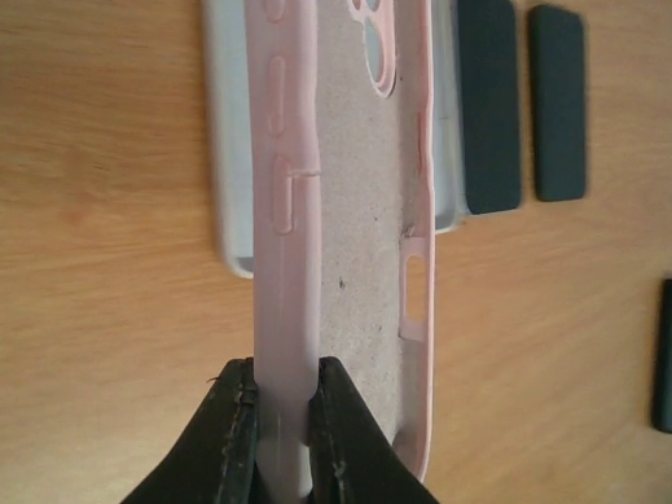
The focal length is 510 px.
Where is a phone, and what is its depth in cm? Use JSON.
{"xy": [556, 27], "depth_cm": 38.0}
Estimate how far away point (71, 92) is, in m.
0.196
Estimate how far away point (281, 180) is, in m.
0.074
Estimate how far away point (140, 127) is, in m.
0.211
